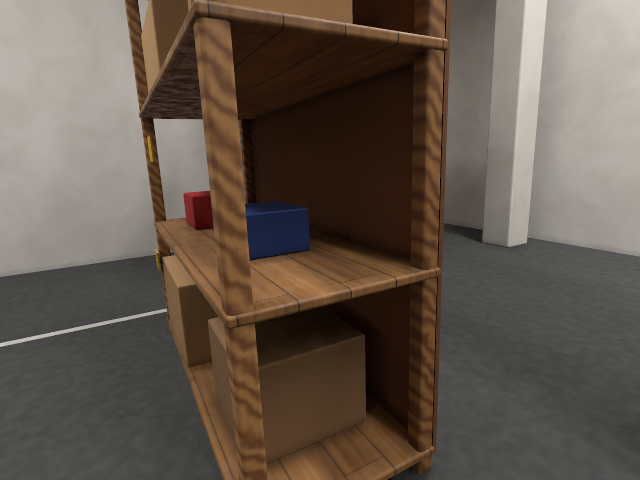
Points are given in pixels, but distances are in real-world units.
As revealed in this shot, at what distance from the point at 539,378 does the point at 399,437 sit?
70.7cm

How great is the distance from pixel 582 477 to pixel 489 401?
331 mm

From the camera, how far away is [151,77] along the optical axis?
137.5cm

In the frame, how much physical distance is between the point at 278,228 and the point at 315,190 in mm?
395

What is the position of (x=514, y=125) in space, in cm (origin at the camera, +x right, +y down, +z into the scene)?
(161.0, -94.8, 305.8)

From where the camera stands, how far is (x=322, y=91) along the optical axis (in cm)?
119.0

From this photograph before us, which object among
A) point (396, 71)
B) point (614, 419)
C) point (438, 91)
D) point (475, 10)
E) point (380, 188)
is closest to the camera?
point (438, 91)

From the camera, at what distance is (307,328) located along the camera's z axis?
3.552 feet

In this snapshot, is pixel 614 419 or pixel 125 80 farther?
pixel 125 80

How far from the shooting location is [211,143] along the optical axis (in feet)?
1.932

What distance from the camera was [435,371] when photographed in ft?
3.093

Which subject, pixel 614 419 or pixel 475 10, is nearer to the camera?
pixel 614 419

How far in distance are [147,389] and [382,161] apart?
47.92 inches

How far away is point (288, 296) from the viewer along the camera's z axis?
2.404 feet

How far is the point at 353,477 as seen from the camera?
2.966 feet

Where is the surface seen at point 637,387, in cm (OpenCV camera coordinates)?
(113.2, 52.6, 131.7)

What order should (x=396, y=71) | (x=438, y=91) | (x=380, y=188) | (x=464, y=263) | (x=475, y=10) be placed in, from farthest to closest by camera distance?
(x=475, y=10) → (x=464, y=263) → (x=380, y=188) → (x=396, y=71) → (x=438, y=91)

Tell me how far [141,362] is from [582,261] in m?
3.044

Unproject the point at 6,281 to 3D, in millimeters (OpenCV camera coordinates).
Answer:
(-2437, 323, 2873)

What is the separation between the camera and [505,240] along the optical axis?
3274 millimetres

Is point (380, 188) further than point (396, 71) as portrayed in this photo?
Yes

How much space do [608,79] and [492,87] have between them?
0.829 m

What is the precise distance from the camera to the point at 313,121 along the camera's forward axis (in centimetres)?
131.7
